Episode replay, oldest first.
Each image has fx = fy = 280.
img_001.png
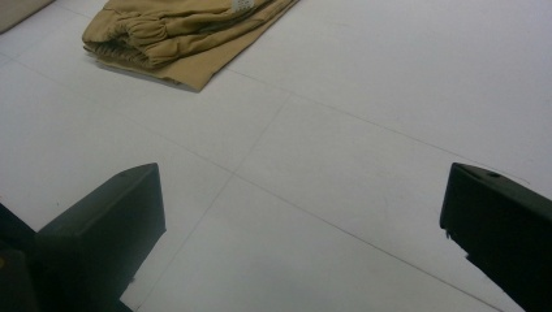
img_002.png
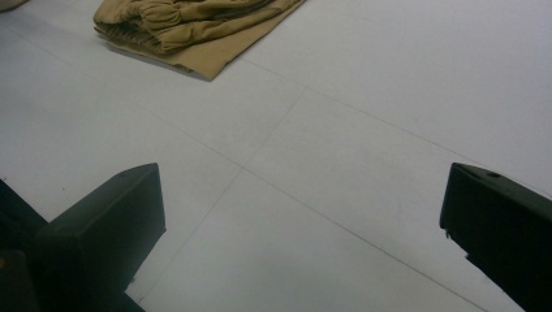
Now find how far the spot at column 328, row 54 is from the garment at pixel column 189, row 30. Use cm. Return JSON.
{"answer_cm": 13.0}

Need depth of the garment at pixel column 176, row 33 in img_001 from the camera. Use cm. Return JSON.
{"answer_cm": 26.8}

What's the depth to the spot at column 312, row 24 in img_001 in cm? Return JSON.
{"answer_cm": 30.3}

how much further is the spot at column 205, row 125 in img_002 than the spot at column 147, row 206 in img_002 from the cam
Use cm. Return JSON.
{"answer_cm": 15.0}

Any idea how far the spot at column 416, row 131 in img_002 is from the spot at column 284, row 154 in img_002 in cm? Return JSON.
{"answer_cm": 10.5}

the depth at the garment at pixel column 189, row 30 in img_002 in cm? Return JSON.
{"answer_cm": 25.9}

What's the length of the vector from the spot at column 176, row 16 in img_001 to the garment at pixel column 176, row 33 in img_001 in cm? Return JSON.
{"answer_cm": 1.8}

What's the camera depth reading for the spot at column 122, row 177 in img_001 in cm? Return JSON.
{"answer_cm": 8.2}

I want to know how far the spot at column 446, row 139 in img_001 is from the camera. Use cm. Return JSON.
{"answer_cm": 21.9}

